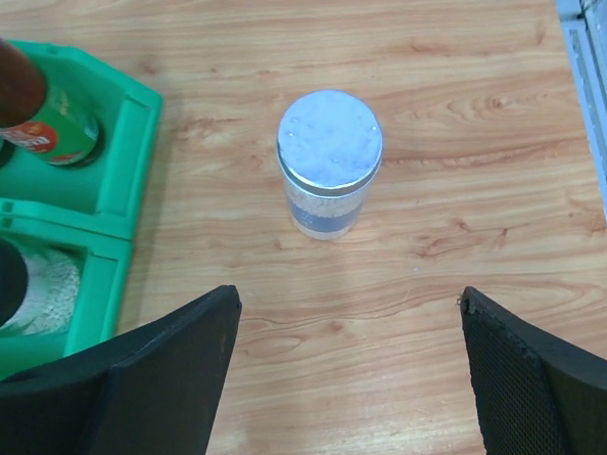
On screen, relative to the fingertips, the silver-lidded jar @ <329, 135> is higher.
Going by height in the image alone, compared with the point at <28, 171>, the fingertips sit lower.
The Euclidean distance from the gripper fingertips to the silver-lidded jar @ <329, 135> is 11.5 cm.
